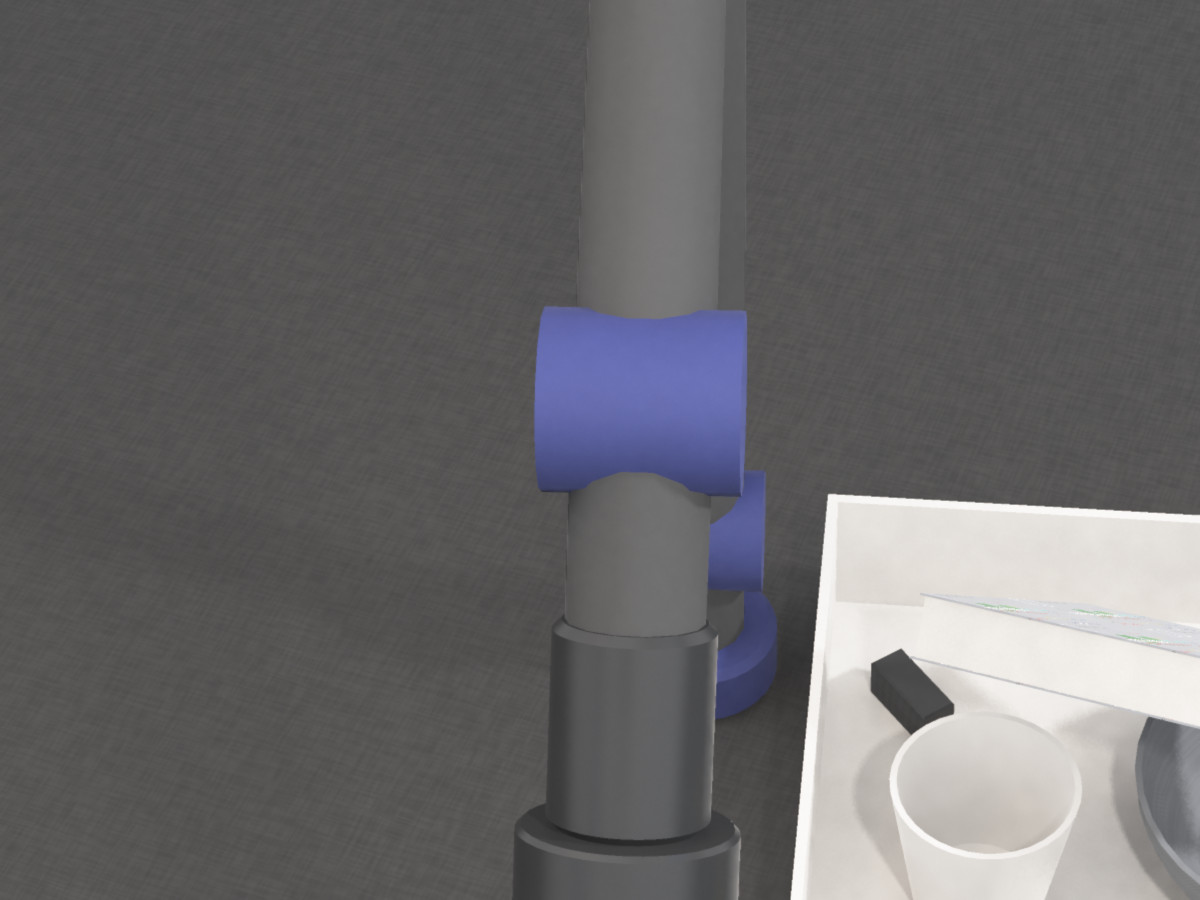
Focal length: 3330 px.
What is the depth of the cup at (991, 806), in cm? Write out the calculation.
Actual span ≈ 8.3 cm
Edge pixels: (894, 806), (1078, 806)
Span in pixels = 1078 - 894 = 184 px
Distance = focal length · actual span / span in pixels = 3330 · 8.3 / 184 = 150.2 cm
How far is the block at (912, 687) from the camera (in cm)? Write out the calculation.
Actual span ≈ 2.6 cm
Edge pixels: (889, 710), (926, 675)
Span in pixels = √((926 - 889)² + (710 - 675)²) = 51 px
Distance = focal length · actual span / span in pixels = 3330 · 2.6 / 51 = 169.8 cm
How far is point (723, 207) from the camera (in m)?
1.46
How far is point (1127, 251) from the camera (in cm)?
187.9
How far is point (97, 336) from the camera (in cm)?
185.7
